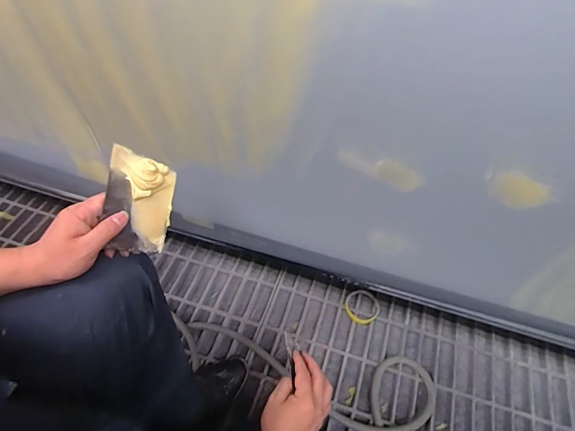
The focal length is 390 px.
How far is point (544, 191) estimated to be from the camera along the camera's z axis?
1.231 feet

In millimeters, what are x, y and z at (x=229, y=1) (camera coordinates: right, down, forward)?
(-48, -178, 323)

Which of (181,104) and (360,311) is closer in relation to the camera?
(181,104)

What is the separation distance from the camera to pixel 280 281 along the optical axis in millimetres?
978

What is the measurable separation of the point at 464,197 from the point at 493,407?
615 mm

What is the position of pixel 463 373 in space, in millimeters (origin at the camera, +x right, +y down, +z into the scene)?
(383, 343, 845)

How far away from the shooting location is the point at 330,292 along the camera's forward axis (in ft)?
3.144

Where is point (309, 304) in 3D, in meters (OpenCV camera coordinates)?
(0.053, 0.216, 0.944)

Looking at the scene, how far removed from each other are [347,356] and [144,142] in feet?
2.064

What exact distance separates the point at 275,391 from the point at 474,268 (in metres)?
0.311

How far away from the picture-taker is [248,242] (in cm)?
64.2

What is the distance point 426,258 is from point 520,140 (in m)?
0.200

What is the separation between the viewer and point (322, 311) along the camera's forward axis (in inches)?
36.73

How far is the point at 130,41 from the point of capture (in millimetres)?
410

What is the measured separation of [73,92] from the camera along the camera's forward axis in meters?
0.511

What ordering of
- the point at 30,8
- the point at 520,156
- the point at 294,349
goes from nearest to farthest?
1. the point at 520,156
2. the point at 30,8
3. the point at 294,349

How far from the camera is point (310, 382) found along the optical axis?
1.716ft

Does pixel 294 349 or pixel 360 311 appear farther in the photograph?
pixel 360 311

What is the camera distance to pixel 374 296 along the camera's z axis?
3.121ft

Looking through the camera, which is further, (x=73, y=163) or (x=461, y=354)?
(x=461, y=354)

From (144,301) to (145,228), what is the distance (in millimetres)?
90

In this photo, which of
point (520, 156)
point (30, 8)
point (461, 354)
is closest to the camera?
point (520, 156)

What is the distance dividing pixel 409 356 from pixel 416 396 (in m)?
0.082
